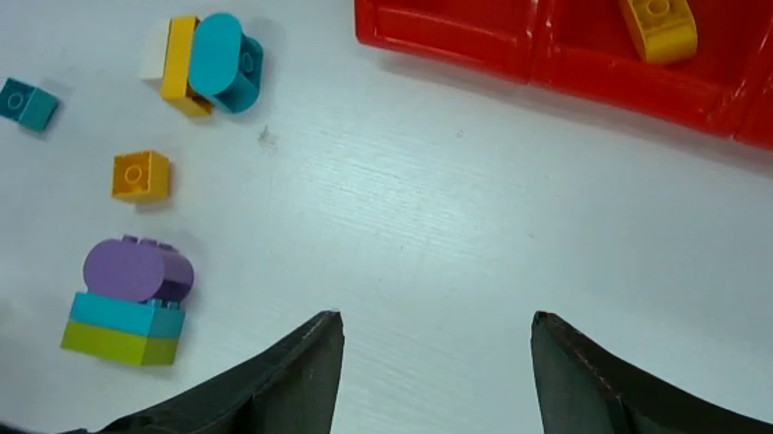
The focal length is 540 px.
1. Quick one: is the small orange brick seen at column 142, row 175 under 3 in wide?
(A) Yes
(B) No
A
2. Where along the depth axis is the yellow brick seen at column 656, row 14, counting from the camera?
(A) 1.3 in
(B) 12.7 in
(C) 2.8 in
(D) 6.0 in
B
